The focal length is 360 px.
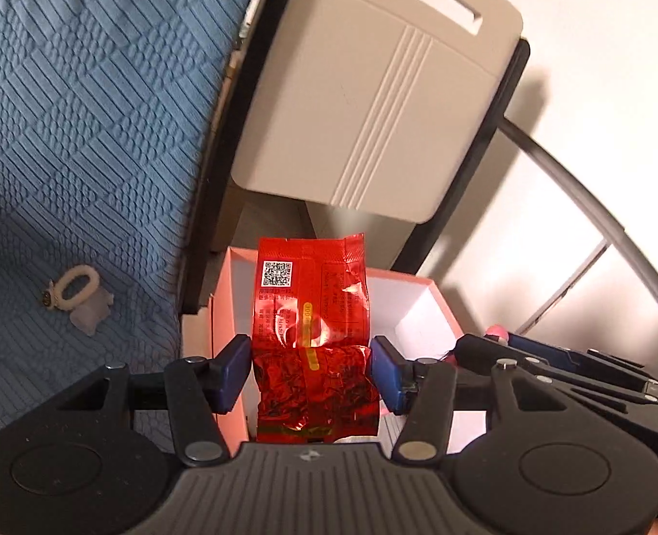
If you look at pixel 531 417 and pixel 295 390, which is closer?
pixel 531 417

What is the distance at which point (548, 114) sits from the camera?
48.1 centimetres

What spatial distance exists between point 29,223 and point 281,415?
15.47 inches

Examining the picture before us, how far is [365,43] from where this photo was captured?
0.319m

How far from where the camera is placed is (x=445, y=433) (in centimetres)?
6.7

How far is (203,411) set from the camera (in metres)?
0.074

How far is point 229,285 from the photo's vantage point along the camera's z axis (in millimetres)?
354

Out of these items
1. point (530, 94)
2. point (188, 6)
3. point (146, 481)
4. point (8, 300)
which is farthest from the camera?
point (530, 94)

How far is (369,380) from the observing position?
0.145m

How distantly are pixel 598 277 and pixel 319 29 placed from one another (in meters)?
0.446

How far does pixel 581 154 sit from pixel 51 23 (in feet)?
2.216

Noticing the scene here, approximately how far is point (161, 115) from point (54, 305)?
0.267 meters

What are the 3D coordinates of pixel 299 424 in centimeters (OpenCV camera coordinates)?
(-1.2, 6.5, 14.0)

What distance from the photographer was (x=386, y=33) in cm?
31.7

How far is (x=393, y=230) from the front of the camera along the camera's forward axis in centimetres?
84.2

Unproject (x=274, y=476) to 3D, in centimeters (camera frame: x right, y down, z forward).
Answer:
(-0.9, 3.6, 5.4)

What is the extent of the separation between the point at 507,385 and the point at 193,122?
0.333 metres

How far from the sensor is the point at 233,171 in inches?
14.35

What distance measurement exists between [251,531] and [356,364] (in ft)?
0.360

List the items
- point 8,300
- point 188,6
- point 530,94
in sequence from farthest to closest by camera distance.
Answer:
1. point 530,94
2. point 8,300
3. point 188,6

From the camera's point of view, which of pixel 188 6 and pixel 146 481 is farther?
pixel 188 6

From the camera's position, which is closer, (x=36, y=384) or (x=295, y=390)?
(x=295, y=390)

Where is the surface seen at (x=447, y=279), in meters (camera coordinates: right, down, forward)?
(0.219, 0.023, 0.646)
